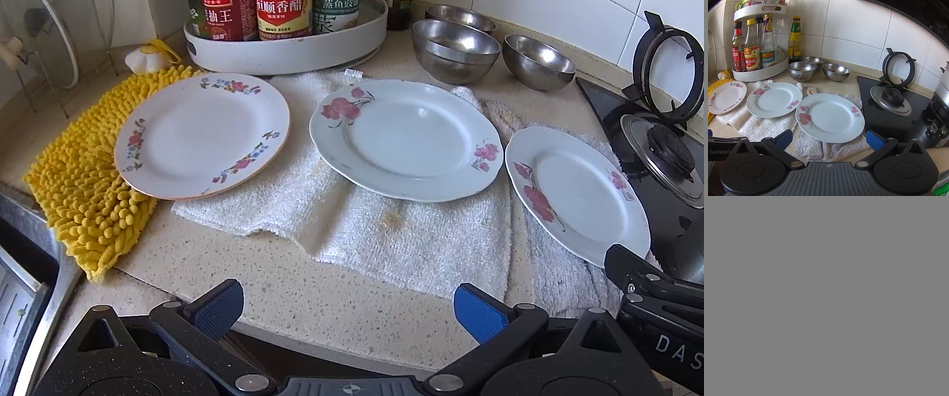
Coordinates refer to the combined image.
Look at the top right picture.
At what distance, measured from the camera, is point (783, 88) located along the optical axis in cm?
35.0

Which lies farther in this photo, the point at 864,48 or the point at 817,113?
the point at 864,48

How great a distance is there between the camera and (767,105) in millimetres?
279

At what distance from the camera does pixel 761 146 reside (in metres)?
0.072

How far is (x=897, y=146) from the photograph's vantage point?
2.90 inches

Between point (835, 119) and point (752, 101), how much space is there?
24.1 centimetres

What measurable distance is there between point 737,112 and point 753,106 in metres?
0.057

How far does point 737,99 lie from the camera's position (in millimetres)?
272

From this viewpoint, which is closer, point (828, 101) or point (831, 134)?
point (831, 134)

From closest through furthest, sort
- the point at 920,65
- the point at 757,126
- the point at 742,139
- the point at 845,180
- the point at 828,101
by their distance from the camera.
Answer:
the point at 845,180, the point at 742,139, the point at 757,126, the point at 828,101, the point at 920,65

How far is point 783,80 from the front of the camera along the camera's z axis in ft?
1.358

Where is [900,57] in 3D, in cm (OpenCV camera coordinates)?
(40.2, -26.2, 50.3)

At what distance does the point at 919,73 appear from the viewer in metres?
0.528

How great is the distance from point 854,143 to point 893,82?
52.4 cm

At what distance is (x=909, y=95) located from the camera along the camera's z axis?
490mm

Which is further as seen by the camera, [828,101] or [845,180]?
[828,101]

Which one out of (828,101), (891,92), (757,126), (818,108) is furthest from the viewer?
(891,92)

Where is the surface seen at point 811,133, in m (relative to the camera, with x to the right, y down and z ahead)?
(-0.035, 0.059, 0.220)

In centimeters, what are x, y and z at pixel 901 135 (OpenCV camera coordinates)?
(20.8, 9.1, 26.9)

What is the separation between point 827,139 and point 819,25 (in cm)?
53.2

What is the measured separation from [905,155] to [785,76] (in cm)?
48.0

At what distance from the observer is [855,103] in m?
0.357
